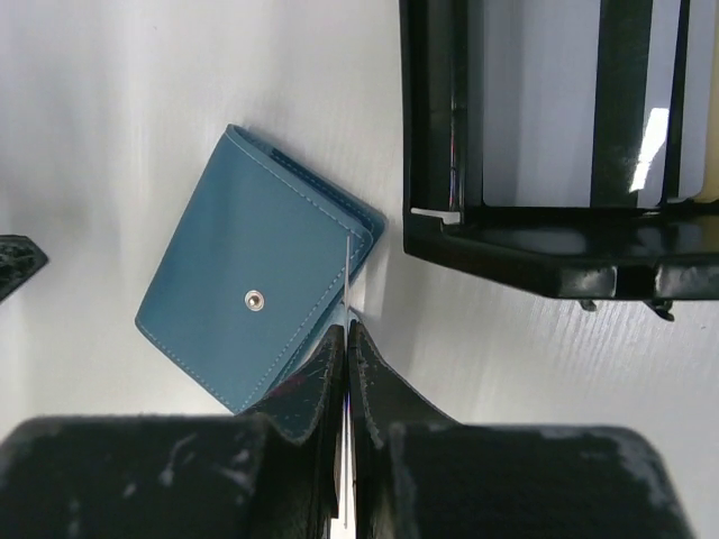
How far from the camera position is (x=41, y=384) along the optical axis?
0.832 ft

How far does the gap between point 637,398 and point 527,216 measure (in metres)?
0.088

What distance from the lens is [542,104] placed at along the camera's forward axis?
13.9 centimetres

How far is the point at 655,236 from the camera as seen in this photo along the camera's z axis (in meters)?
0.104

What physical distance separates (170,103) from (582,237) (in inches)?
6.88

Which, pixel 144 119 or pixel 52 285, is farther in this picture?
pixel 52 285

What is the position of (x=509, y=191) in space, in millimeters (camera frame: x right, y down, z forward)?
(52, -28, 151)

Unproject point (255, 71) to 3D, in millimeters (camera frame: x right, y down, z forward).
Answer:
(-42, -83, 179)

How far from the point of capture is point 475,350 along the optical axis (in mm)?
181

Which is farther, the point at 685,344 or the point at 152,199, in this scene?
the point at 152,199

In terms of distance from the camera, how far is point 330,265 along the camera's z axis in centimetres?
17.3

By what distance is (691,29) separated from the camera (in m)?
0.117

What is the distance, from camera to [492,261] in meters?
0.109

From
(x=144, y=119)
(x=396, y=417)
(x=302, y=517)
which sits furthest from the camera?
(x=144, y=119)

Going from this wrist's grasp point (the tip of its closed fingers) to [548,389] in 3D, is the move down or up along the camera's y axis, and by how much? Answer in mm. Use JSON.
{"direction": "down", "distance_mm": 27}

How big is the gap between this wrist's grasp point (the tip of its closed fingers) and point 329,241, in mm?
40

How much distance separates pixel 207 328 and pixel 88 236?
8.6cm

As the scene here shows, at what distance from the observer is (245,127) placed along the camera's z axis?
0.186m

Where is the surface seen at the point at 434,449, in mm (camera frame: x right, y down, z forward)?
(6, 13, 32)

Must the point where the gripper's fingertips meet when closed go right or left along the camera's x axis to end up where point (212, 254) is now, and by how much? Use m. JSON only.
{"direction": "left", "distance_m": 0.058}

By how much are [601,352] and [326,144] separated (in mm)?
135

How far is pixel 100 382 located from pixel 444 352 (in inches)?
7.45

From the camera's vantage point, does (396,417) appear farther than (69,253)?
No

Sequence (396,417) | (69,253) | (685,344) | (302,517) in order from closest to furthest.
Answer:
(302,517), (396,417), (685,344), (69,253)

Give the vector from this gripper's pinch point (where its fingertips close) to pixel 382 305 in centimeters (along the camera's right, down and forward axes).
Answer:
(1.4, -0.6, 3.9)

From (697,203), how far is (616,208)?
2.1 cm

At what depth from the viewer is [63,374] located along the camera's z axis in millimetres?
247
